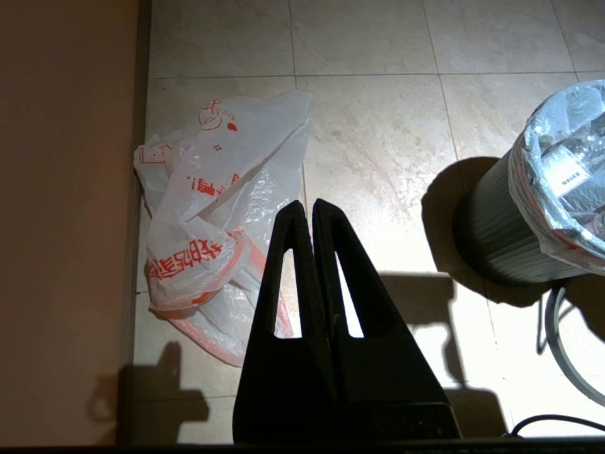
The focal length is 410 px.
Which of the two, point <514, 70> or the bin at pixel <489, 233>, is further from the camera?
Point <514, 70>

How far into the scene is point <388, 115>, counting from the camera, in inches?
About 37.2 inches

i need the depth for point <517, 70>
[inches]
About 40.7 inches

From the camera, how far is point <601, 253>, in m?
About 0.512 metres

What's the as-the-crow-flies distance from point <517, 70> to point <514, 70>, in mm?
About 6 millimetres

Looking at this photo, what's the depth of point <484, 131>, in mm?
About 956 millimetres

